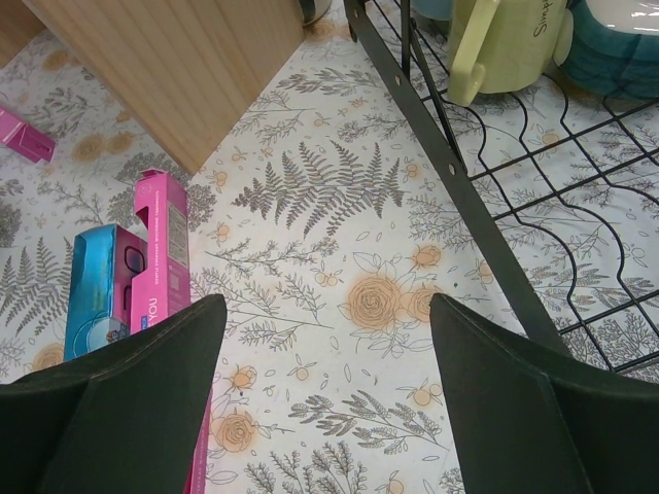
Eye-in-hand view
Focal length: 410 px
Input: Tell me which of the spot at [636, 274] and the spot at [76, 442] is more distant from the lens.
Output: the spot at [636, 274]
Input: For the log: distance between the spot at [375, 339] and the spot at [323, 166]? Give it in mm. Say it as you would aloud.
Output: one hundred sixty-five millimetres
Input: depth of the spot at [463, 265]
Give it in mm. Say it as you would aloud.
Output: three hundred eleven millimetres
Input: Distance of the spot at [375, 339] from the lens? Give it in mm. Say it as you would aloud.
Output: three hundred four millimetres
